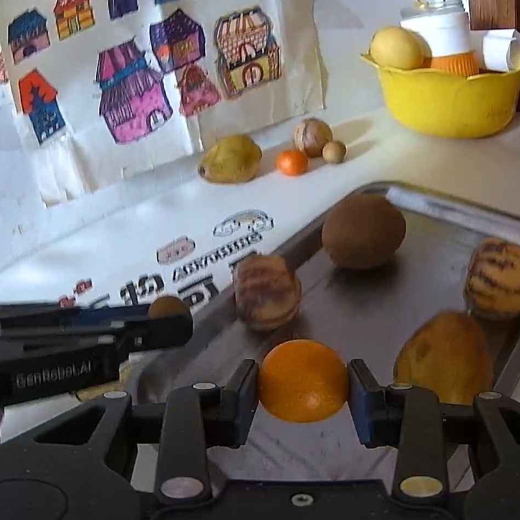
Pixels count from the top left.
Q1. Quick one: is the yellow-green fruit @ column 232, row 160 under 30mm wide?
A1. no

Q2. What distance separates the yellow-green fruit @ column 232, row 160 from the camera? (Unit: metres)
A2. 0.424m

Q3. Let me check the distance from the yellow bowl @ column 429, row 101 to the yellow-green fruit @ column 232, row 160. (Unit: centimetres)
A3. 22.7cm

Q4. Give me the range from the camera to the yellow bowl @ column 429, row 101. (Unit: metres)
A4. 0.409m

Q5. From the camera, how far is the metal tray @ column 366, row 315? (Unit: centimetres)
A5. 28.1cm

